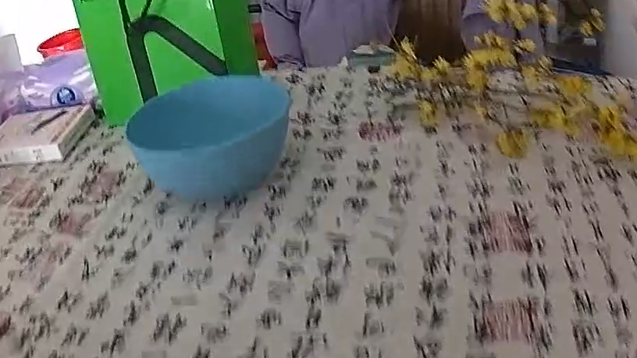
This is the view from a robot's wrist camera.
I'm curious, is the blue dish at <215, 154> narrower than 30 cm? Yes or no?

yes

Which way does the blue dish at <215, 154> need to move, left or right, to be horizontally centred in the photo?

right

